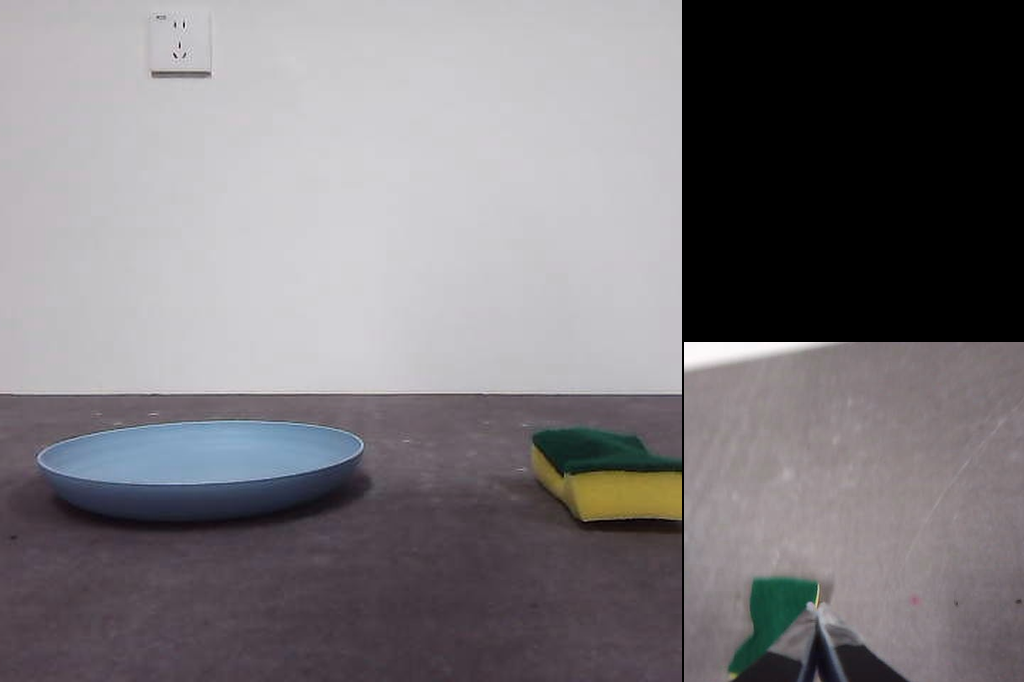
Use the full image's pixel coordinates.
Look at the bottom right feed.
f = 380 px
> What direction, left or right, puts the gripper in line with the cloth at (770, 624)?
Left for the cloth at (770, 624).
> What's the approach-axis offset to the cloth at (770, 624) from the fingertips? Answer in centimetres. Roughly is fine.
Roughly 18 centimetres ahead of the tips.
